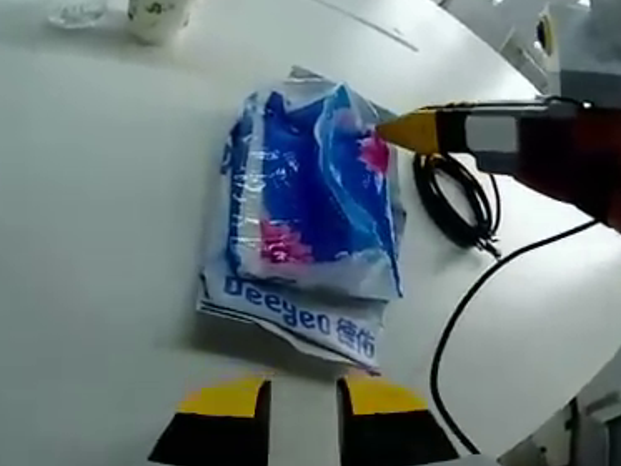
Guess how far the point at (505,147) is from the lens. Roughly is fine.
18 cm.
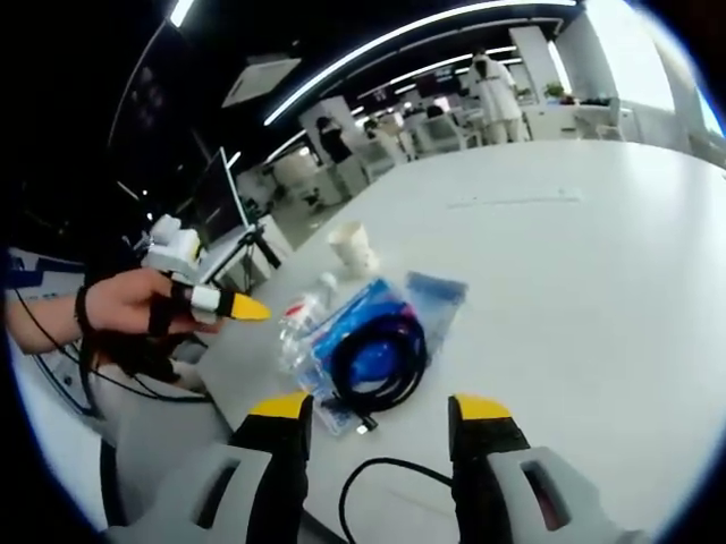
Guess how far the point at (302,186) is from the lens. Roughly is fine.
420 cm.
